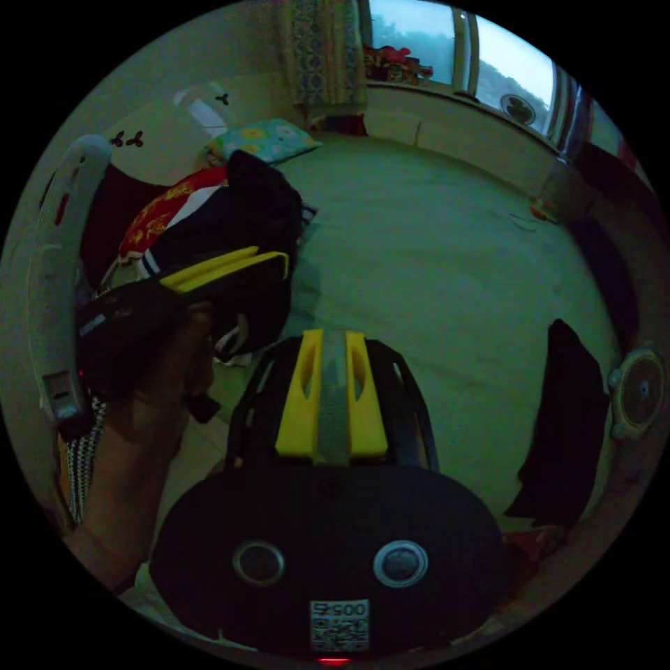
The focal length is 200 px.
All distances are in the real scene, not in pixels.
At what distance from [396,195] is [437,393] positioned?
2.270 ft

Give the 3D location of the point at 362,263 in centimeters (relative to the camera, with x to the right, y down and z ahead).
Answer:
(6.1, -18.4, 44.4)

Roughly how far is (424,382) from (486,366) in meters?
0.14

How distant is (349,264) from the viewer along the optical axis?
1.459 feet

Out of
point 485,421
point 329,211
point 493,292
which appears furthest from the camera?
point 329,211

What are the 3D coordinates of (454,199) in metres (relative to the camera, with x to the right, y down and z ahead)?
(0.492, -0.587, 0.609)

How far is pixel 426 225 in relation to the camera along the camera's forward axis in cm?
50.9

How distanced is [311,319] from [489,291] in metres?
0.44

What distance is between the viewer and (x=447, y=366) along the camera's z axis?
0.34 m

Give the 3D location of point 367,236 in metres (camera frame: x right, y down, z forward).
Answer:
(0.083, -0.282, 0.484)

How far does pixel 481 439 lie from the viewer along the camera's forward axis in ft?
0.92

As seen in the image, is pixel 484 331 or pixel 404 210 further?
pixel 404 210

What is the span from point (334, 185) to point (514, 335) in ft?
2.57

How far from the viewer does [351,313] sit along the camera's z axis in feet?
1.28

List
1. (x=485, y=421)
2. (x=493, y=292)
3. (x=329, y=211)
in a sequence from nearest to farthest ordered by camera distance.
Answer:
1. (x=485, y=421)
2. (x=493, y=292)
3. (x=329, y=211)

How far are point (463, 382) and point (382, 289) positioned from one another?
0.25 m

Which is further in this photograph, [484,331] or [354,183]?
[354,183]

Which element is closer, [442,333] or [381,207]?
[442,333]

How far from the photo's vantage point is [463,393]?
1.036 feet

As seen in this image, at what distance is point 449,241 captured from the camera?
47.3 cm

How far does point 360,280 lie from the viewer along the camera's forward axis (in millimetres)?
422

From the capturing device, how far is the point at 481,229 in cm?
52.1

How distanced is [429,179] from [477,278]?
27.20 inches
